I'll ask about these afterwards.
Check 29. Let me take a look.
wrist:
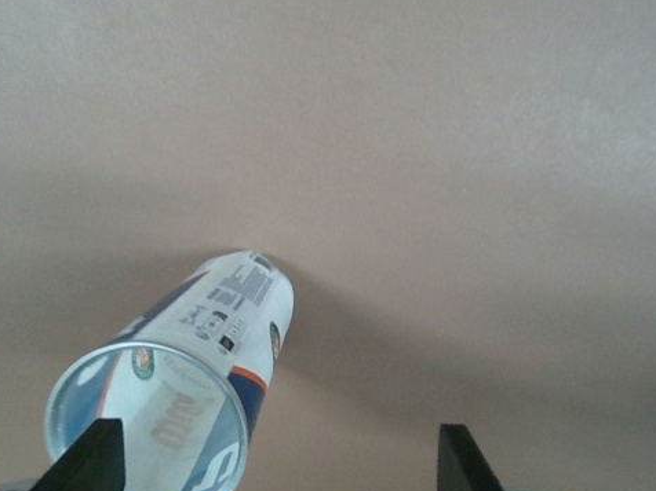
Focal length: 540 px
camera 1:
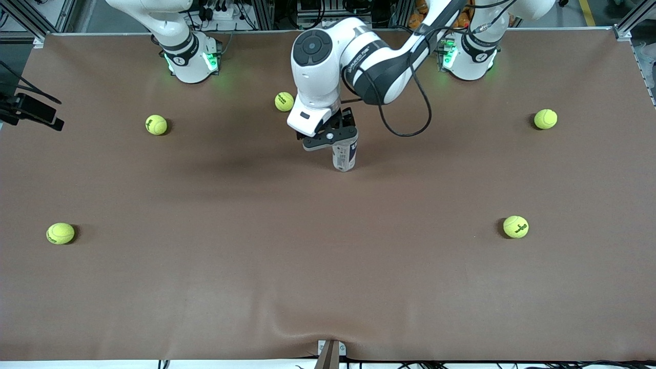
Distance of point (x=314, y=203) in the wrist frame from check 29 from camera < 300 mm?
No.
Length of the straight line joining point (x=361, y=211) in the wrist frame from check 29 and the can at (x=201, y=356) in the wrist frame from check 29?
approx 211 mm
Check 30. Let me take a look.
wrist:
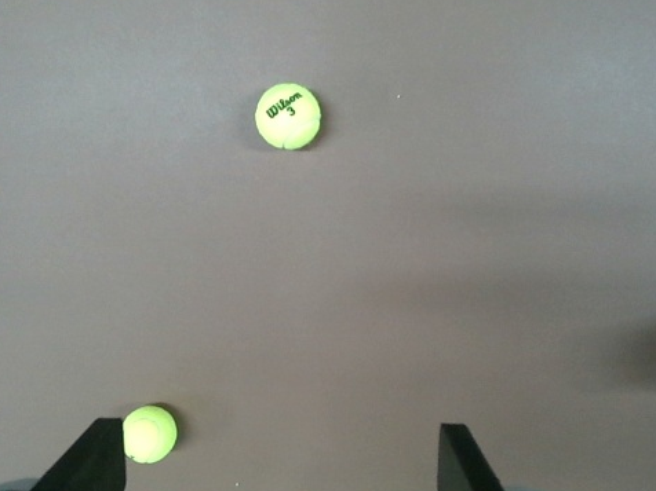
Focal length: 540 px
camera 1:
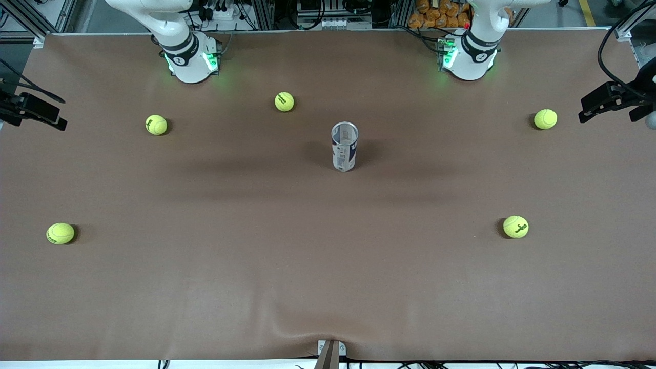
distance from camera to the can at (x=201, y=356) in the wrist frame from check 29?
About 197 mm.
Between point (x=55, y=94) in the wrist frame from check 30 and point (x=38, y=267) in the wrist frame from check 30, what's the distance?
Somewhere around 208 mm.
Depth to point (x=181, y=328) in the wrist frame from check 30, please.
It's about 651 mm away.
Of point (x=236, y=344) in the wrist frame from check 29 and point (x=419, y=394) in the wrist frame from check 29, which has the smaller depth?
Closer: point (x=236, y=344) in the wrist frame from check 29
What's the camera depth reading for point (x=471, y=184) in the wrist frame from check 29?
About 380 mm from the camera.
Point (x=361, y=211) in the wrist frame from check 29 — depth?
It's about 385 mm away.
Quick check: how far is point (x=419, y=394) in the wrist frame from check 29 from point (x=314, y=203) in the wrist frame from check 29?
I'd say 166 mm.
